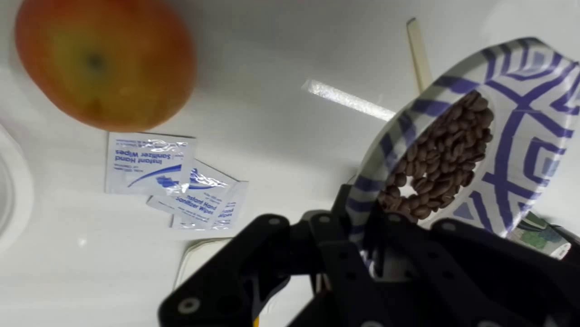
nearest pick (point (454, 25), point (471, 197))	Point (471, 197)
farther of point (158, 272) and point (428, 271)	Point (158, 272)
distance camera to point (300, 200)	32.4 centimeters
distance camera to point (65, 77)	14.5 centimeters
estimated depth of point (321, 73)	25.9 centimeters
Euclidean point (300, 200)–point (454, 25)	20.8 centimeters
3D distance between point (65, 77) and point (158, 272)	20.4 centimeters
